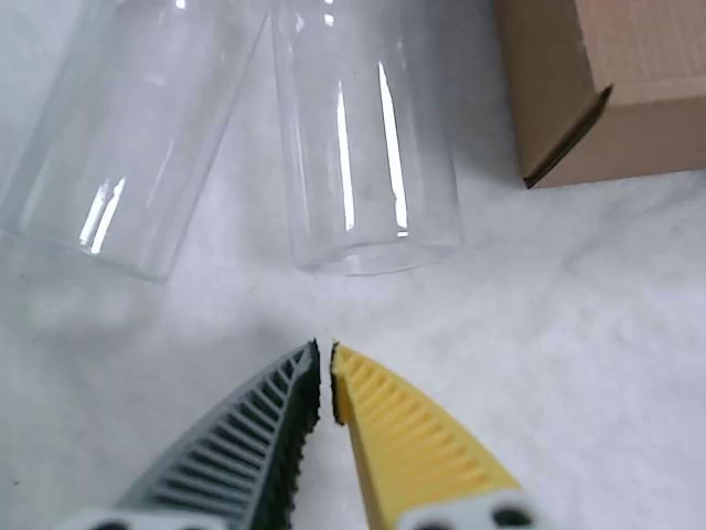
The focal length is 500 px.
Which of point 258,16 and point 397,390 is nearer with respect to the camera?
point 397,390

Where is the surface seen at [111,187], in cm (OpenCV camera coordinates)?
(-7.5, -2.5, 15.5)

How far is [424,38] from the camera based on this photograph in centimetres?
16.0

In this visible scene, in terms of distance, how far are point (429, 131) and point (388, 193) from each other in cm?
2.4

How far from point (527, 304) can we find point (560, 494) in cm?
5.2

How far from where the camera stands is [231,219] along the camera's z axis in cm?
15.2

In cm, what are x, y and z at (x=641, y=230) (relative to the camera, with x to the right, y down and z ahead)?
(8.5, -1.1, 14.8)

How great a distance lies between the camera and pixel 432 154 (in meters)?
0.154

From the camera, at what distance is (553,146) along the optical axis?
4.86 inches

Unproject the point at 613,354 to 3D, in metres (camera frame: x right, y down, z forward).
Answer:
(0.074, 0.025, 0.142)

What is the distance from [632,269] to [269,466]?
0.386 feet

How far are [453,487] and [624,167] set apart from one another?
0.323 ft

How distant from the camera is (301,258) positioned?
150 mm

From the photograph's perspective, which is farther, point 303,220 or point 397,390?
point 303,220

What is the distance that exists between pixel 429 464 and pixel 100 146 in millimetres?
136

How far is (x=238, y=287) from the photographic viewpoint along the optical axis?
0.149 metres

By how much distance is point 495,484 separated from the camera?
0.083m

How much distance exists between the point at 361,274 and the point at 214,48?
88 millimetres

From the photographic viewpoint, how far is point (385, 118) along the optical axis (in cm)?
15.6

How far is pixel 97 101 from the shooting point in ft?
0.523
